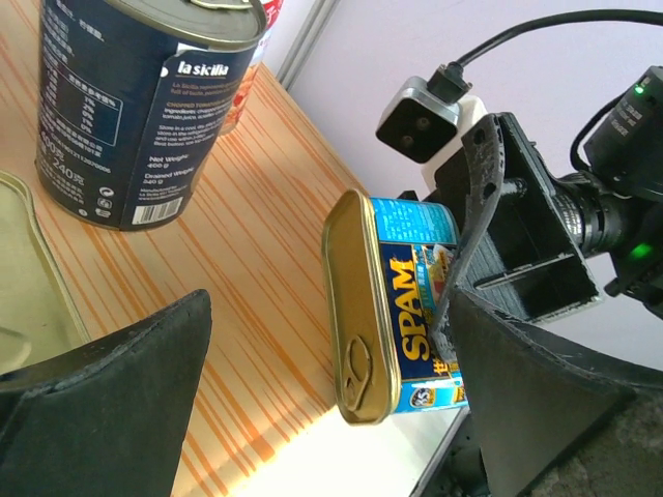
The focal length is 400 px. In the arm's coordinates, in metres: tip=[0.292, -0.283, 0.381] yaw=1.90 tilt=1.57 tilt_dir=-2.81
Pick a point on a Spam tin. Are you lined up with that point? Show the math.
Spam tin: at (387, 249)
Spot straight below the gripper: (266, 359)
Offset right in the image ≈ 0.026 m
Offset up in the image ≈ 0.032 m
Image right, in the arm's axes = (cos(yaw), sin(yaw)) = (cos(1.90), sin(1.90)) = (-0.323, 0.946)
Image up, in the arm's axes = (-sin(yaw), cos(yaw)) = (-0.946, -0.323)
Move = offset right · image right + offset up · image up = 0.026 · (-0.323, 0.946) + 0.032 · (-0.946, -0.323) = (-0.039, 0.014) m
Target = tip + move = (0.292, -0.283) + (-0.039, 0.014) = (0.253, -0.269) m
Distance to move = √((-0.039)² + 0.014²) = 0.041 m
Lined up (within 0.02 m)? 0.041 ≥ 0.02, so no
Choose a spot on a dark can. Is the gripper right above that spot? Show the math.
Dark can: at (141, 77)
Spot straight below the gripper: (266, 359)
Offset right in the image ≈ -0.085 m
Offset up in the image ≈ 0.049 m
Image right, in the arm's axes = (cos(yaw), sin(yaw)) = (cos(1.90), sin(1.90)) = (-0.323, 0.946)
Image up, in the arm's axes = (-sin(yaw), cos(yaw)) = (-0.946, -0.323)
Move = offset right · image right + offset up · image up = -0.085 · (-0.323, 0.946) + 0.049 · (-0.946, -0.323) = (-0.019, -0.096) m
Target = tip + move = (0.292, -0.283) + (-0.019, -0.096) = (0.273, -0.379) m
Distance to move = √((-0.019)² + (-0.096)²) = 0.098 m
Lined up (within 0.02 m)? 0.098 ≥ 0.02, so no
